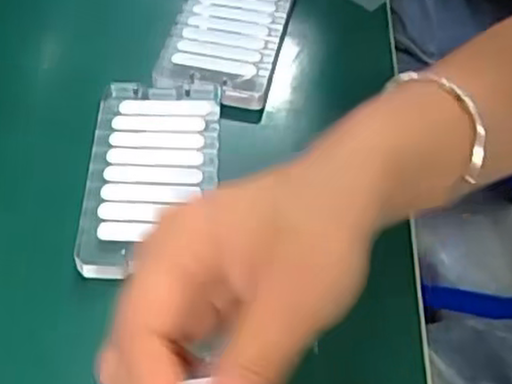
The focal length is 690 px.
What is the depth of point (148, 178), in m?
0.361
